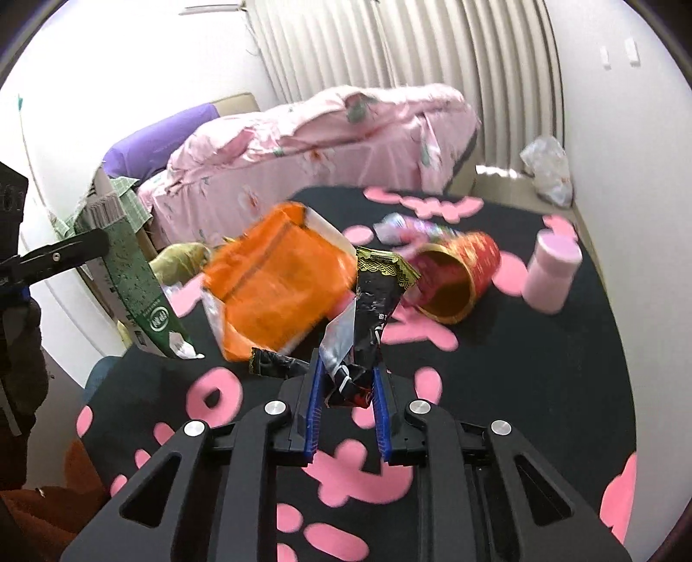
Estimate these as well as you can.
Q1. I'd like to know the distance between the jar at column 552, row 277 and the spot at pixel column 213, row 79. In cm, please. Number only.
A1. 291.5

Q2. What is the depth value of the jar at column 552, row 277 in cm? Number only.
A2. 19.3

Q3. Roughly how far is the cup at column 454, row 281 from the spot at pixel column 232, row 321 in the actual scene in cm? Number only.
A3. 21.2

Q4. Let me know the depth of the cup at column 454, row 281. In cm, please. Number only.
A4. 24.1

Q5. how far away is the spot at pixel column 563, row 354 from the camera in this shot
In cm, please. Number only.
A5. 17.6

